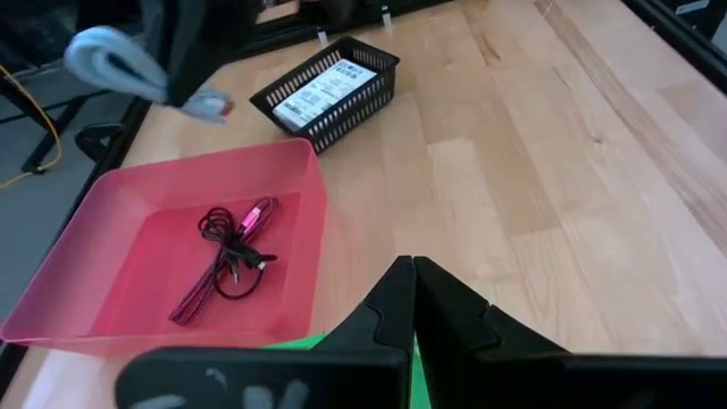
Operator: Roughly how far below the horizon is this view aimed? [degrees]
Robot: 50 degrees
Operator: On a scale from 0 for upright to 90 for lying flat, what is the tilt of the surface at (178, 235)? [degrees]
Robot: 89 degrees
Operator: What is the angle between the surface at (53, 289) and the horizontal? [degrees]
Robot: 82 degrees
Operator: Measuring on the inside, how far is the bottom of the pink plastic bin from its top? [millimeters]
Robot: 63 mm
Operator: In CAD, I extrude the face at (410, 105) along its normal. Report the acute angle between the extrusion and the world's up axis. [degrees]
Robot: 0 degrees
